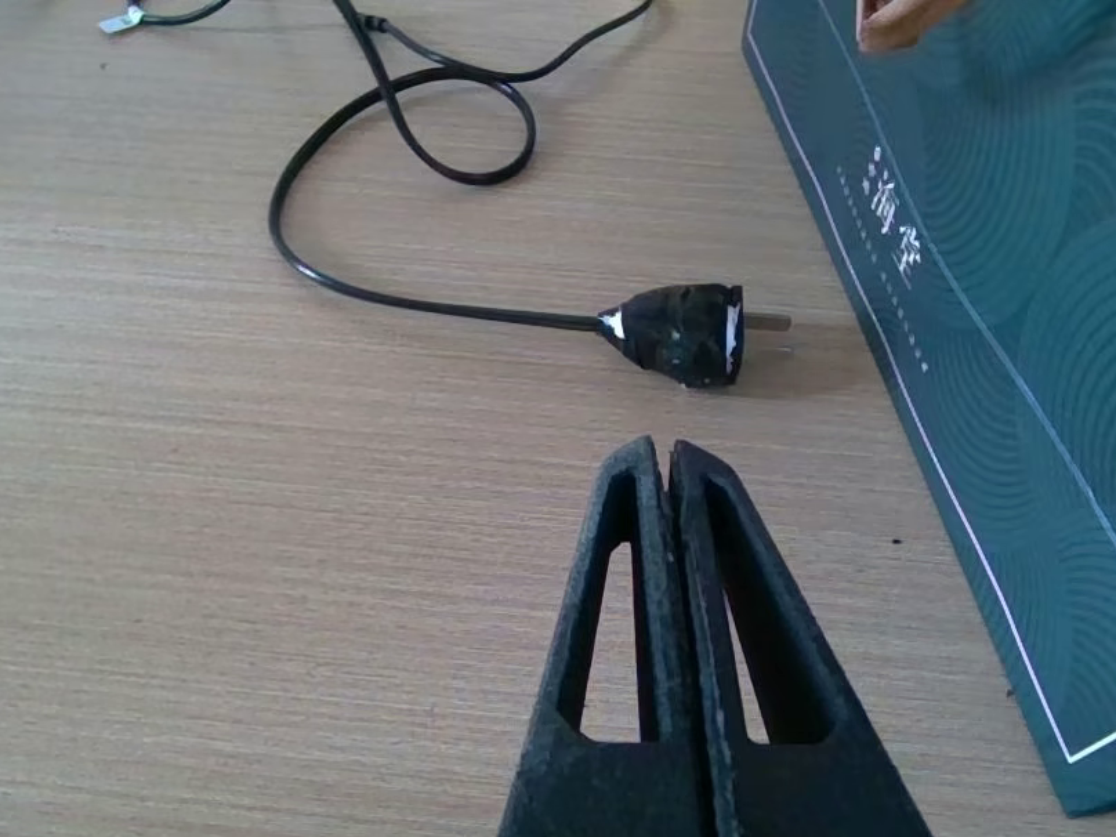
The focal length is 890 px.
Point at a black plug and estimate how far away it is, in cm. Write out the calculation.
Location: (674, 326)
Opposite edges: (690, 285), (696, 387)
Size in the image = sqrt((696 - 690)**2 + (387 - 285)**2) = 102 px
Real size ~ 2.9 cm
Depth = focal length * real size / size in the image = 890 * 2.9 / 102 = 25.3 cm
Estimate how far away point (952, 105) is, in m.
0.213
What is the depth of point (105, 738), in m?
0.215
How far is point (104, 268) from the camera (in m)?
0.297
